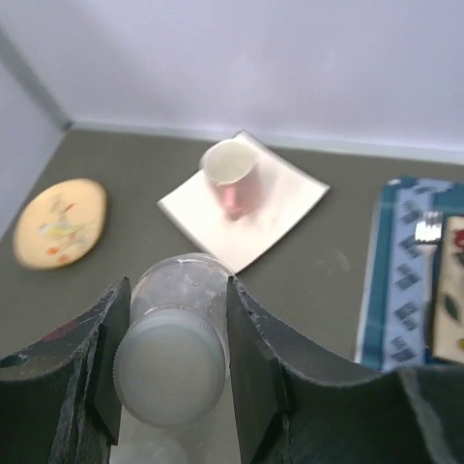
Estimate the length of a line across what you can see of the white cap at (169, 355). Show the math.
Actual size ~ 3.4 cm
Edges: (169, 308), (169, 426)
Size in pixels = 426 - 308 = 118 px
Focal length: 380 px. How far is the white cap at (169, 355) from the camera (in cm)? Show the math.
Depth = focal length * actual size / size in pixels = 380 * 3.4 / 118 = 10.9 cm
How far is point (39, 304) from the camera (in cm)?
69.1
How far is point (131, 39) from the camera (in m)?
0.66
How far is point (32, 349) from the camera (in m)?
0.08
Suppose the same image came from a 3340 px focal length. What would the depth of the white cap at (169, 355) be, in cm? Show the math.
Depth = focal length * actual size / size in pixels = 3340 * 3.4 / 118 = 96.2 cm
